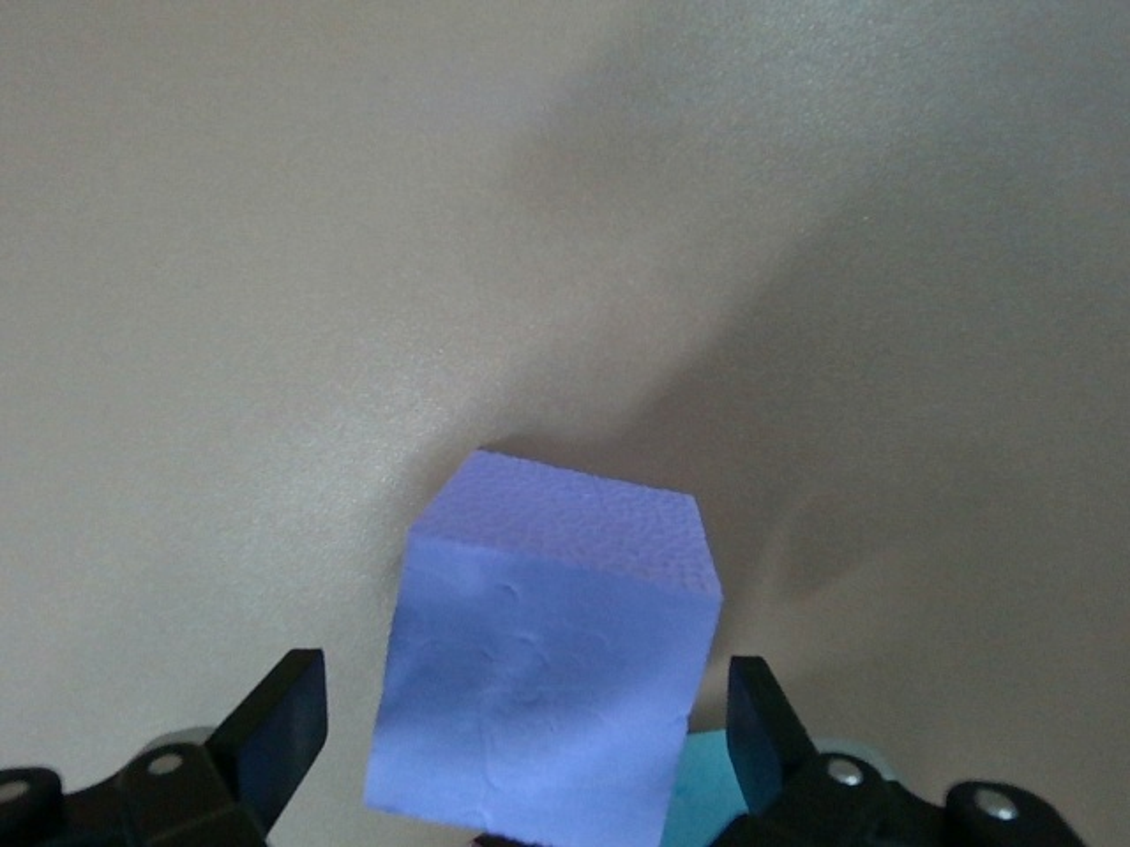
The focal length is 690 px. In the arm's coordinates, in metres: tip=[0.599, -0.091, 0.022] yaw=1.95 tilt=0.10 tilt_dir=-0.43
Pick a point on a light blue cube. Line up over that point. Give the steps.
Light blue cube: pixel (707, 784)
Going straight down, the gripper lands at: (527, 689)
Offset right in the image ≈ 0.044 m
Offset up in the image ≈ -0.027 m
Image right, in the arm's axes = (cos(yaw), sin(yaw)) = (cos(1.95), sin(1.95)) = (-0.370, 0.929)
Image up, in the arm's axes = (-sin(yaw), cos(yaw)) = (-0.929, -0.370)
Move = offset right × image right + offset up × image up = 0.044 × (-0.370, 0.929) + (-0.027) × (-0.929, -0.370) = (0.009, 0.051) m
New position = tip + move = (0.599, -0.091) + (0.009, 0.051) = (0.608, -0.040) m
Distance to move = √(0.009² + 0.051²) = 0.052 m
Lined up before the move (within 0.02 m)? 0.052 ≥ 0.02, so no
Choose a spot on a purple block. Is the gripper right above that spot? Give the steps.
Purple block: pixel (546, 653)
Going straight down, the gripper lands at: (527, 689)
Offset right in the image ≈ 0.009 m
Offset up in the image ≈ 0.028 m
Image right, in the arm's axes = (cos(yaw), sin(yaw)) = (cos(1.95), sin(1.95)) = (-0.370, 0.929)
Image up, in the arm's axes = (-sin(yaw), cos(yaw)) = (-0.929, -0.370)
Move = offset right × image right + offset up × image up = 0.009 × (-0.370, 0.929) + 0.028 × (-0.929, -0.370) = (-0.029, -0.002) m
New position = tip + move = (0.599, -0.091) + (-0.029, -0.002) = (0.570, -0.093) m
Distance to move = √((-0.029)² + (-0.002)²) = 0.029 m
Lined up (within 0.02 m)? 0.029 ≥ 0.02, so no
